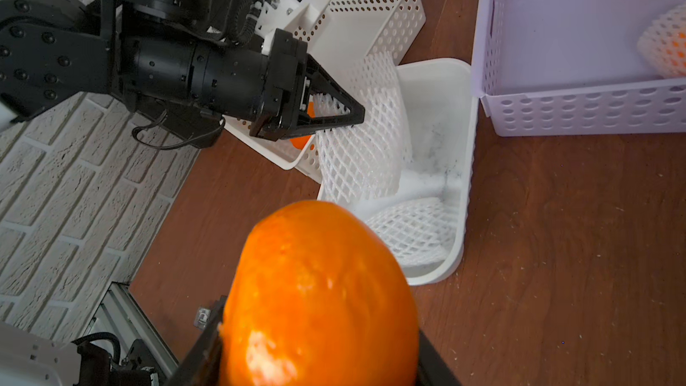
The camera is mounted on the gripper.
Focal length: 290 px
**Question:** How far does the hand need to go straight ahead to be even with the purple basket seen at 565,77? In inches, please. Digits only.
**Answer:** 9.9

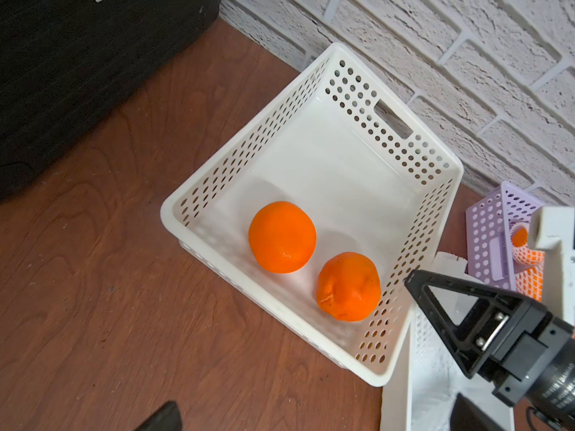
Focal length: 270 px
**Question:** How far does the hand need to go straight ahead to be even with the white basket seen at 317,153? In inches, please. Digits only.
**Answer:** 14.8

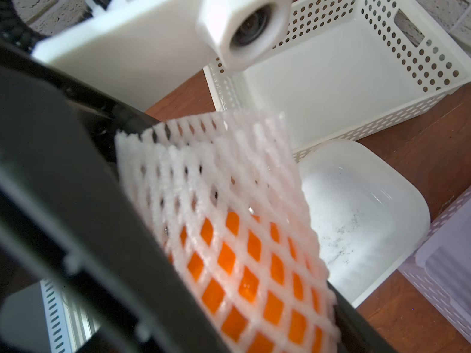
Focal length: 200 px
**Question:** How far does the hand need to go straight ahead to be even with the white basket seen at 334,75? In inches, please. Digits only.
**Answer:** 14.2

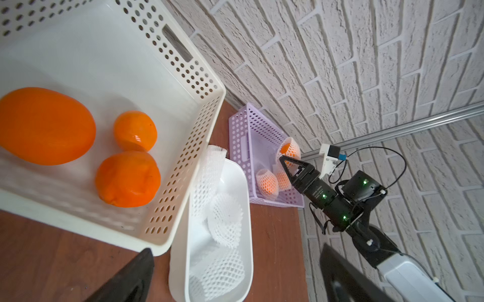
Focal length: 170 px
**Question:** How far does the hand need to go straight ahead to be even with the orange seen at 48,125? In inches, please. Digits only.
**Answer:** 4.0

